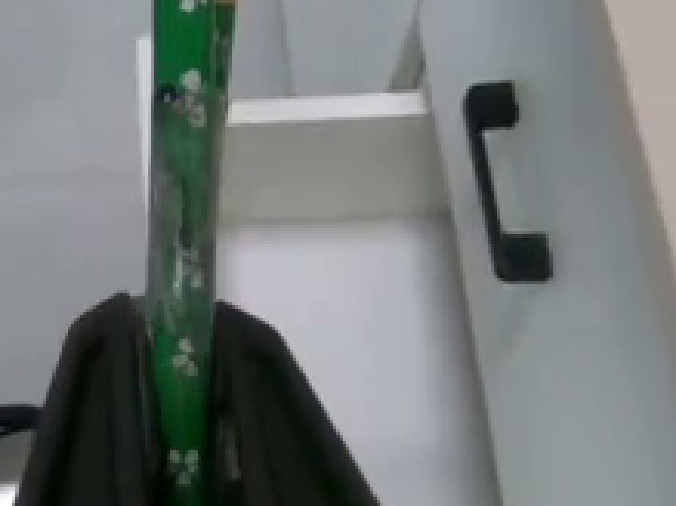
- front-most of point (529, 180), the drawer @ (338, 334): Point (529, 180)
